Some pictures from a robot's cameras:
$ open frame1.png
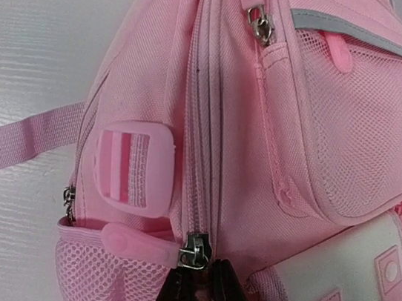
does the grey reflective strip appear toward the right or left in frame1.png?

Right

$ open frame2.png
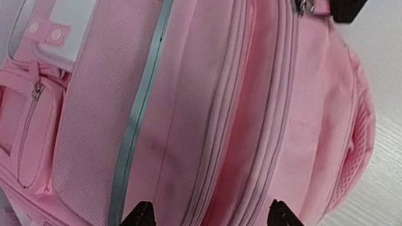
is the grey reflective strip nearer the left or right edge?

Left

